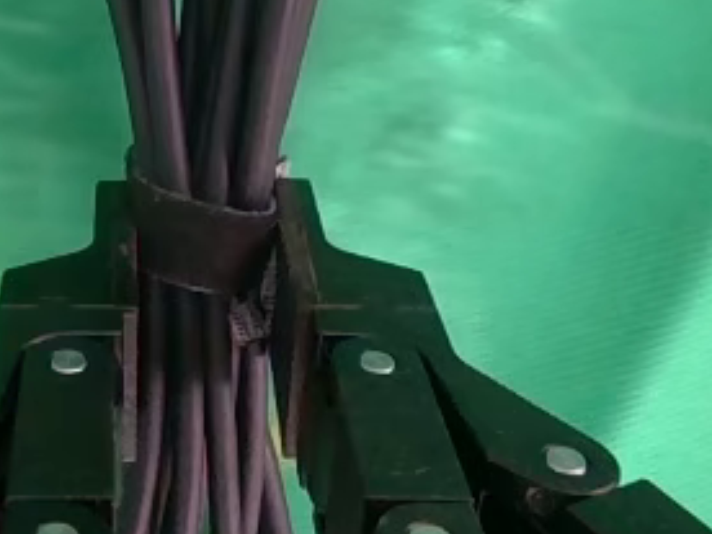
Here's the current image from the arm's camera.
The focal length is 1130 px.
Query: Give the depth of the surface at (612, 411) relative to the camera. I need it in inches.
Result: 8.3
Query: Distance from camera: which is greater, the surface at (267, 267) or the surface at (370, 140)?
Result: surface at (370, 140)
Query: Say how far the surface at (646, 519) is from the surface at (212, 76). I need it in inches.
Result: 2.9
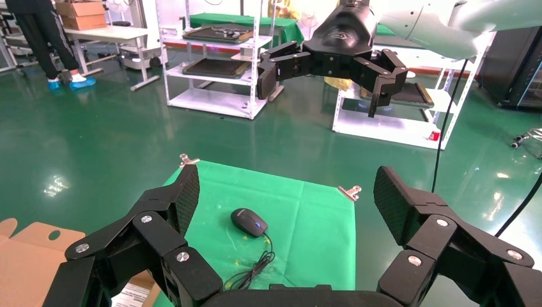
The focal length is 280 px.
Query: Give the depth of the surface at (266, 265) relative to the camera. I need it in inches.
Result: 25.0
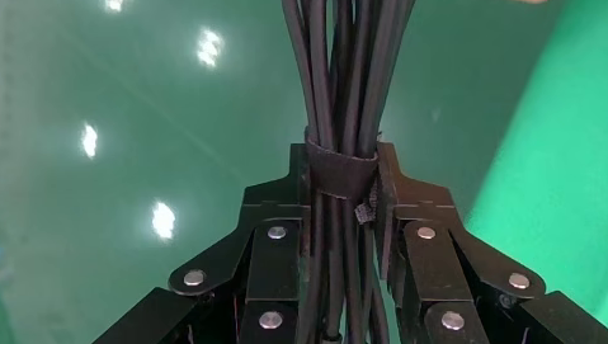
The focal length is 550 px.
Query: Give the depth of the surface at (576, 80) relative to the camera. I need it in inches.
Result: 14.6
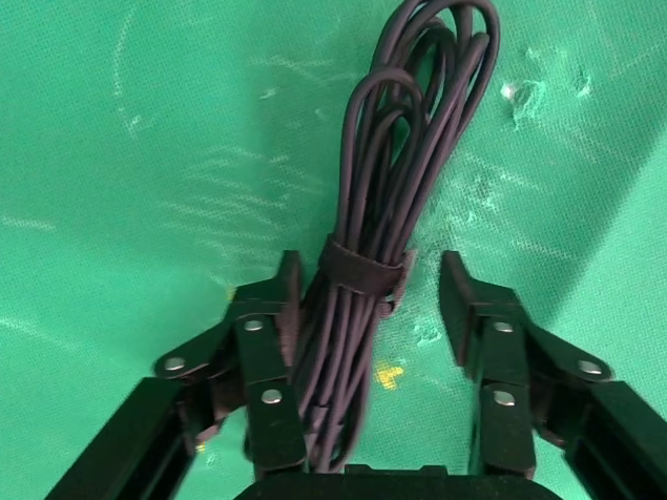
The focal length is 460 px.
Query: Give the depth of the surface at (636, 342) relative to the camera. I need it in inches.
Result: 6.9
